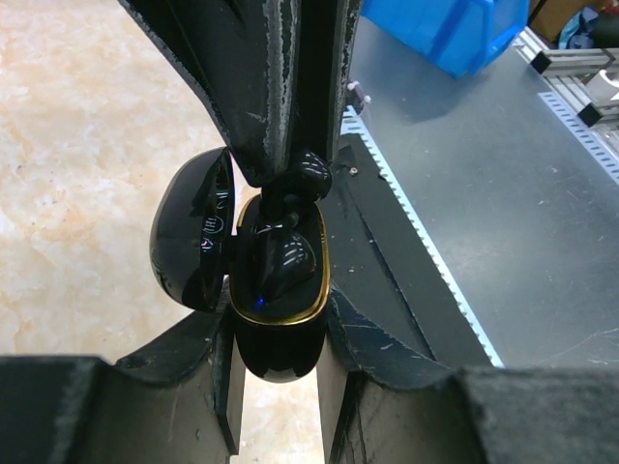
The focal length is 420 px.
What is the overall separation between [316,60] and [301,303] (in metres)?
0.060

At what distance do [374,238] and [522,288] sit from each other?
16.8 centimetres

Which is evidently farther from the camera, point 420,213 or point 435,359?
point 420,213

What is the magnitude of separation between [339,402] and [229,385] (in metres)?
0.028

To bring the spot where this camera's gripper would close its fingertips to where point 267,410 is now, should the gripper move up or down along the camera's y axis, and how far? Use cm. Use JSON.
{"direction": "down", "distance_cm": 11.8}

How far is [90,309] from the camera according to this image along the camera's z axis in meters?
0.321

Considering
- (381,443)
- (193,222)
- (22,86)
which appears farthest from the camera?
(22,86)

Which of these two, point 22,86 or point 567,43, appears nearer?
point 22,86

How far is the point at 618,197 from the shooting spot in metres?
0.592

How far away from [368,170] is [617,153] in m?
0.428

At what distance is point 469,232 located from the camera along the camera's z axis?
18.85 inches

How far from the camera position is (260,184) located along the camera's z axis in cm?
10.8

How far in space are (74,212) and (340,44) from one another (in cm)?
34.1

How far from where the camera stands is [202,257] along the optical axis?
0.274 ft

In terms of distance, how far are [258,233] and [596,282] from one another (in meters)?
0.517

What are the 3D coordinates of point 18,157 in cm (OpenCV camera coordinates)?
(-27.6, -7.1, 37.4)

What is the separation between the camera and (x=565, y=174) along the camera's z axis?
58.7 cm

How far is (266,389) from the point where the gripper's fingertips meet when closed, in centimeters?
21.0

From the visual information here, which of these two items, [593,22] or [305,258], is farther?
[593,22]

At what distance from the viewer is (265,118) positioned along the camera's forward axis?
0.098 metres

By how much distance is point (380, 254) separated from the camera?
428 millimetres

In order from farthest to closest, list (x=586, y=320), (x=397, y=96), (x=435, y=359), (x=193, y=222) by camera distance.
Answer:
1. (x=397, y=96)
2. (x=586, y=320)
3. (x=435, y=359)
4. (x=193, y=222)

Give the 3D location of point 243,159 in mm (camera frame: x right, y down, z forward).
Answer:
(-18, -19, 109)

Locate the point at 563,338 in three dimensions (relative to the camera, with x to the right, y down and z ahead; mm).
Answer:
(253, 107, 434)

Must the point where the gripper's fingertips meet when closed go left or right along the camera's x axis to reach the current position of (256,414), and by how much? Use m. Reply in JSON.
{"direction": "left", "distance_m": 0.030}

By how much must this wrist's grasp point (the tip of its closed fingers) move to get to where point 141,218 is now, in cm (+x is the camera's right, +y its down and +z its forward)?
(-14.5, -3.1, 22.8)

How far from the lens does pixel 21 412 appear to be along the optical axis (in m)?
0.030
